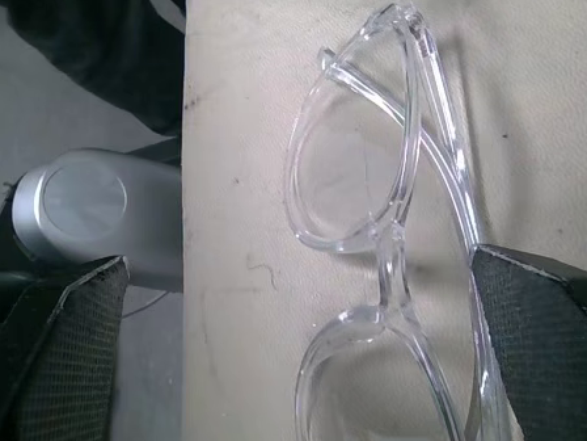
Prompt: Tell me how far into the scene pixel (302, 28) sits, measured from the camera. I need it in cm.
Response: 15.0 cm

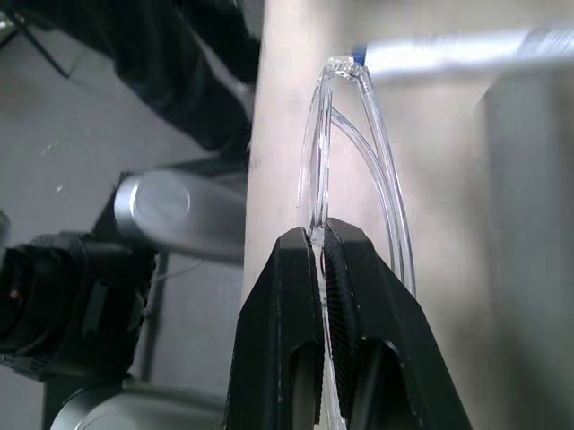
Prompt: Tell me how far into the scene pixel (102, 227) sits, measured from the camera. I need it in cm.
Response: 38.6 cm

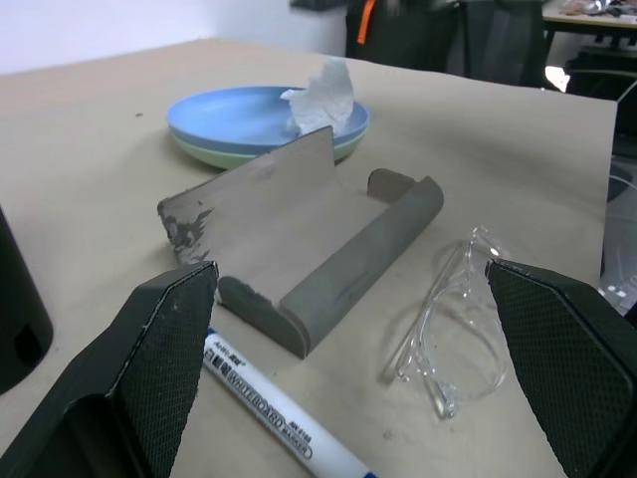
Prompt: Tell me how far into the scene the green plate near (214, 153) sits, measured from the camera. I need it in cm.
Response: 30.1 cm

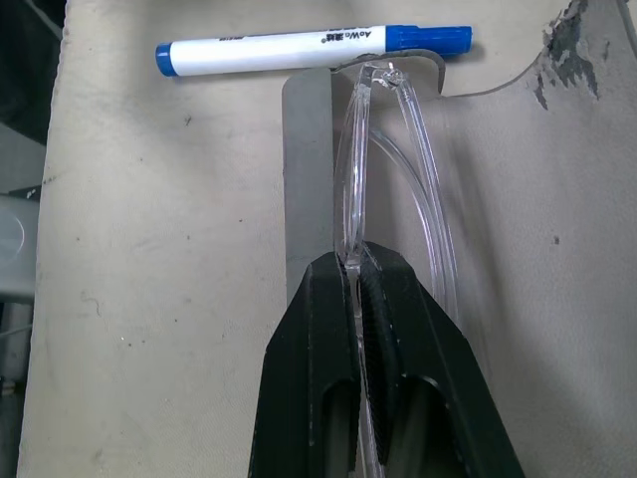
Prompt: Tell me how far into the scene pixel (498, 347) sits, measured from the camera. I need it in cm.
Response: 11.9 cm

